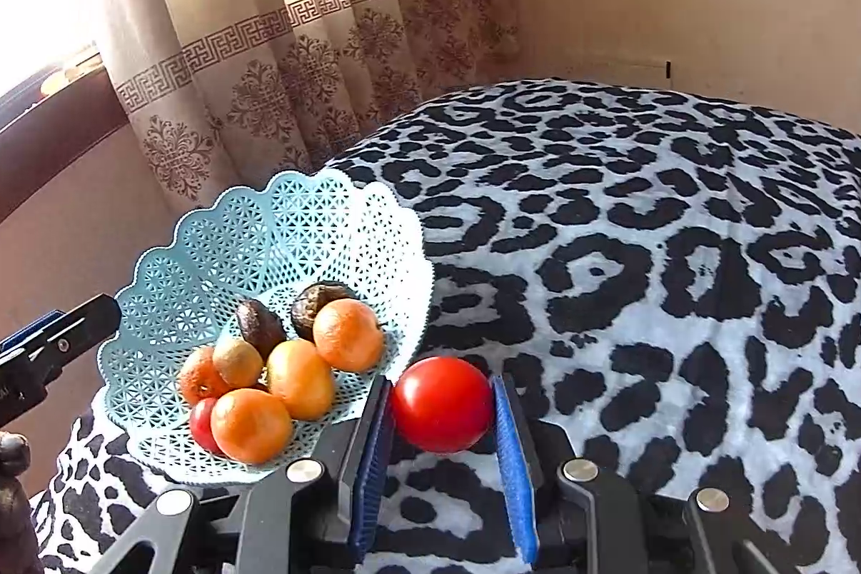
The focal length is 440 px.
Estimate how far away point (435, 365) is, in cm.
11.8
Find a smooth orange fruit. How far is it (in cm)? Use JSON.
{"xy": [250, 421], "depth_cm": 17.9}
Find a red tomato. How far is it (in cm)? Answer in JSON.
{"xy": [444, 402], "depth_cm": 11.1}
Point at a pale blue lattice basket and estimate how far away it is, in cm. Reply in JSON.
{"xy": [273, 240], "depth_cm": 30.8}
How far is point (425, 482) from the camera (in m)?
0.19
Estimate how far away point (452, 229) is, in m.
0.32
